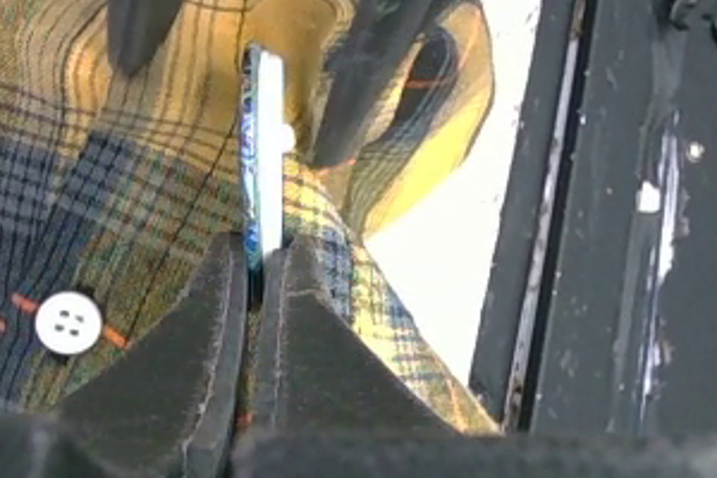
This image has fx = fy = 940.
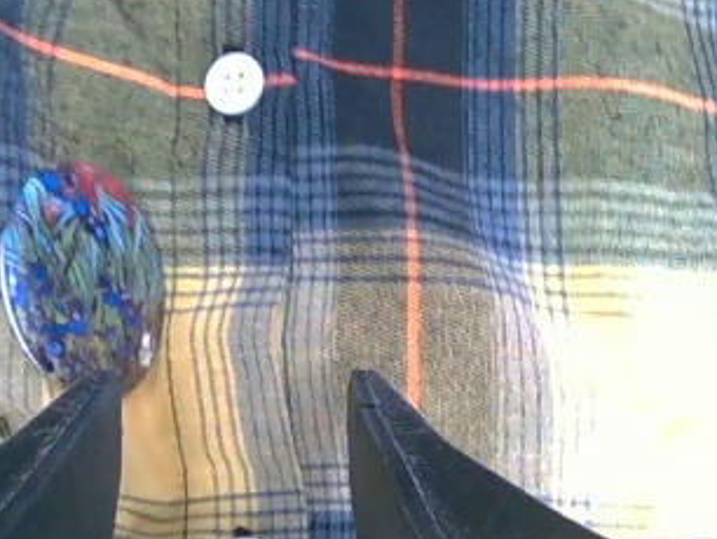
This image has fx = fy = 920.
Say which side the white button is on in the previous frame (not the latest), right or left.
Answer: Left
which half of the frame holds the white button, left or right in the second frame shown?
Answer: Left
